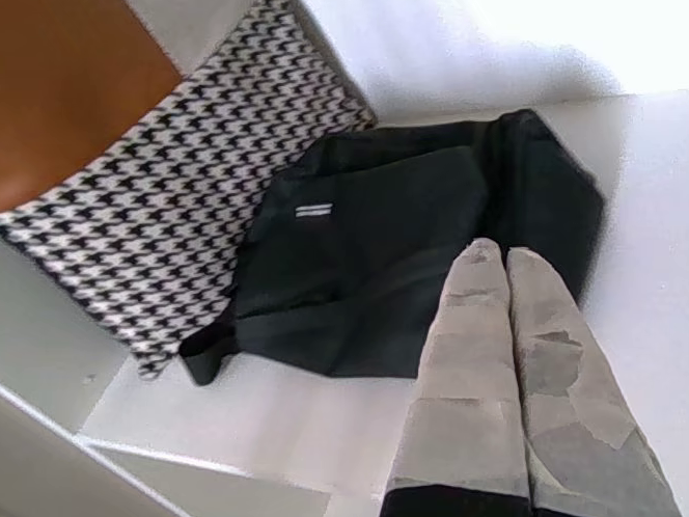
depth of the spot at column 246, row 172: 0.74 metres
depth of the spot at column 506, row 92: 0.76 metres
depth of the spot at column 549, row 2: 0.66 metres
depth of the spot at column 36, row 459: 0.74 metres
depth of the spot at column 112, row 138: 0.67 metres
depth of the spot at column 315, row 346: 0.63 metres
